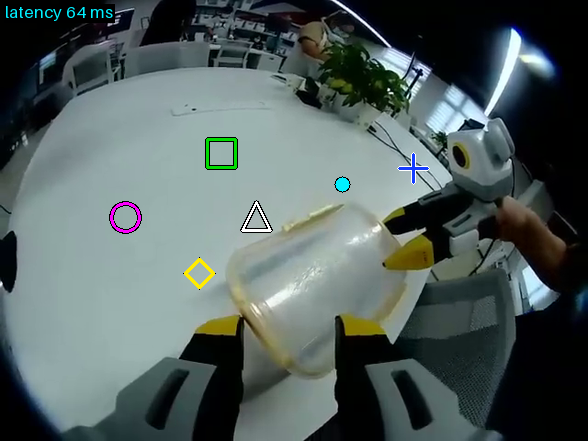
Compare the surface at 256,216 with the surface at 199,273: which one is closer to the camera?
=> The surface at 199,273.
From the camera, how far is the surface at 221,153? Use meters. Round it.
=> Around 0.29 meters.
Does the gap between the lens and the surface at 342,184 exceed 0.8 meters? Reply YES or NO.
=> NO.
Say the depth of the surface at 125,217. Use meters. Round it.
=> Around 0.17 meters.
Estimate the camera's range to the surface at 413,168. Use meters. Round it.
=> Around 0.67 meters.
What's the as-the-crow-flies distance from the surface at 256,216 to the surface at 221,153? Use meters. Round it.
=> Around 0.14 meters.
